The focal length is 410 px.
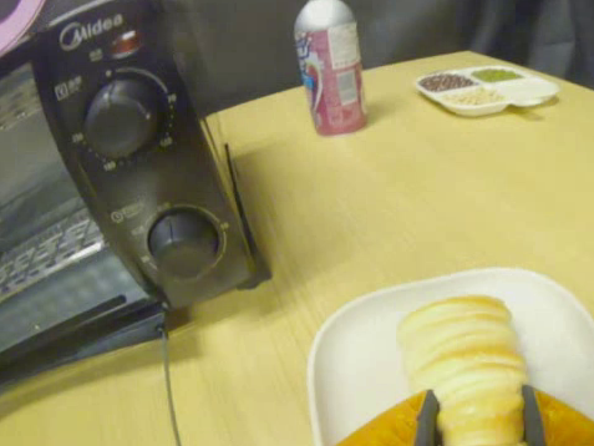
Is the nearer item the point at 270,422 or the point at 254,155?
the point at 270,422

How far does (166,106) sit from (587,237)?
0.853ft

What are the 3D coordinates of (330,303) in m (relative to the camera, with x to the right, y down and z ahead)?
(0.018, 0.052, 0.232)

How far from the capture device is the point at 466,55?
649 mm

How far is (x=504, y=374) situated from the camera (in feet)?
0.390

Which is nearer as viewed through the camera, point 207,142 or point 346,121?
point 207,142

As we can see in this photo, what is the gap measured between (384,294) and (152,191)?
0.135 metres

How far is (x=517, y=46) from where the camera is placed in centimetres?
70.1

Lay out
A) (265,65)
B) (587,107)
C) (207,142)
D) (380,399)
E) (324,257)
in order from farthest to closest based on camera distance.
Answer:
(265,65), (587,107), (324,257), (207,142), (380,399)

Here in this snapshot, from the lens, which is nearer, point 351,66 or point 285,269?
point 285,269

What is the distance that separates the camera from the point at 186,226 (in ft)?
0.668

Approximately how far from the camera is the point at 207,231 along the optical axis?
21.1 cm

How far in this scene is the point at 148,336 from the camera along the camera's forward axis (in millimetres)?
232

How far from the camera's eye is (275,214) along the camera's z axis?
31.8 centimetres

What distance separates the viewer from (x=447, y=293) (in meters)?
0.199

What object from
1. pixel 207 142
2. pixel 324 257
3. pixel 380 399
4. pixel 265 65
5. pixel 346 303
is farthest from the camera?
pixel 265 65

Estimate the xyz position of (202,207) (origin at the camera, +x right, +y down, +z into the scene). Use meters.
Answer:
(-0.051, -0.009, 0.210)

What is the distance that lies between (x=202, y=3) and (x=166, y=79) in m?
0.513

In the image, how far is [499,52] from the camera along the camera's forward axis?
0.705 m

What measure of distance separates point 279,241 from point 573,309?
197mm

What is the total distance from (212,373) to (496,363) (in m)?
0.155

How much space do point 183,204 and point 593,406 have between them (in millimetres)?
220

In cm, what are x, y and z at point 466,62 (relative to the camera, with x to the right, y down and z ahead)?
(25.8, -31.7, 60.0)
